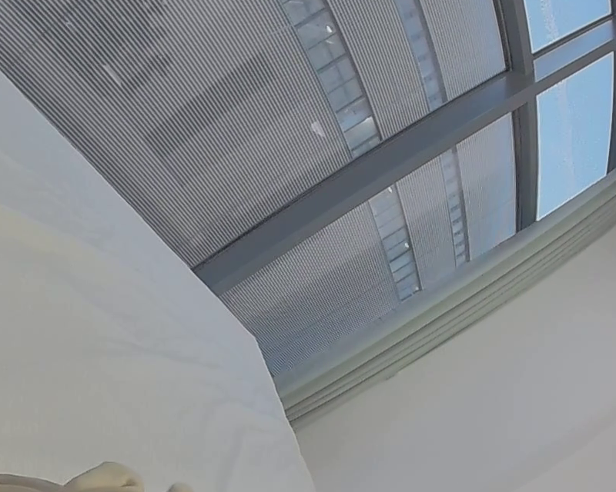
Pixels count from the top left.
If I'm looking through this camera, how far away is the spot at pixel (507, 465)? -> 1.82 m.
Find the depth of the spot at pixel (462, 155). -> Around 1.80 m.
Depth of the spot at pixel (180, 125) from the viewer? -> 1.29 m from the camera.
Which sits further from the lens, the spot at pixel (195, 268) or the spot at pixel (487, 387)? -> I think the spot at pixel (487, 387).
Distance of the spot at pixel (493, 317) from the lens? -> It's 2.26 m away.
